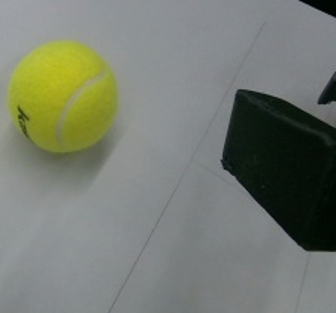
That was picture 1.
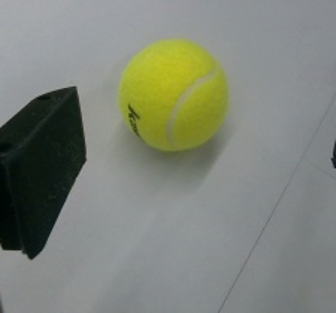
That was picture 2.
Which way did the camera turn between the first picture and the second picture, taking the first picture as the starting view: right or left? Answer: Left
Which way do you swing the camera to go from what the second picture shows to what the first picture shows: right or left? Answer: Right
